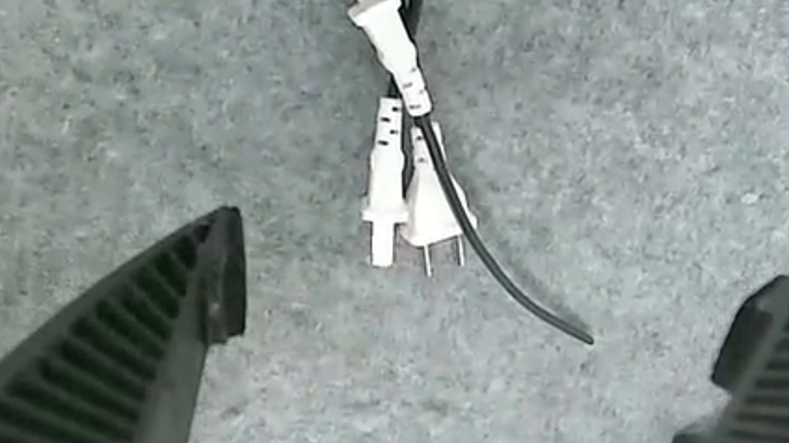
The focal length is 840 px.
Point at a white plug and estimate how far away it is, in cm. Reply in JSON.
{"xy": [386, 209], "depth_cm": 26.2}
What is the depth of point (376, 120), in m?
0.276
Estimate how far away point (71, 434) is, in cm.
8.6
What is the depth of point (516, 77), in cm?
28.9
